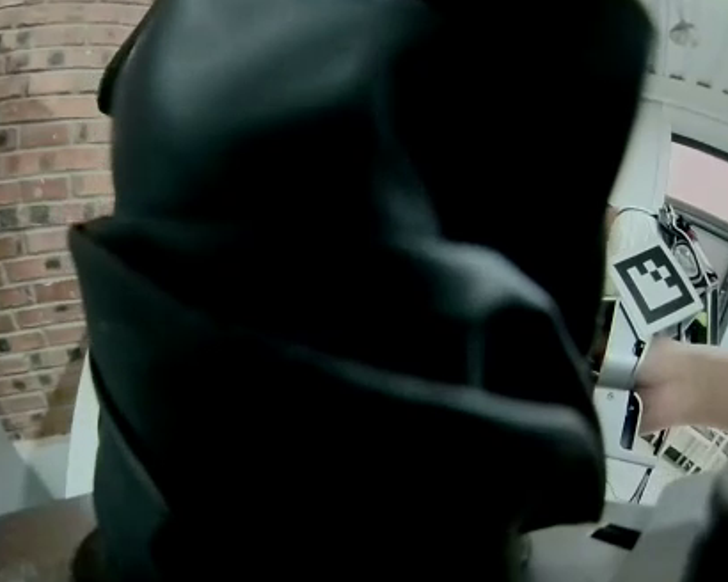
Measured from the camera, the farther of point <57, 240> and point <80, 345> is point <80, 345>.
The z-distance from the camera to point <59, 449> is 35.3cm.
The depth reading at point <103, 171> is 38.9cm.
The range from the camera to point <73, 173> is 34.1cm.
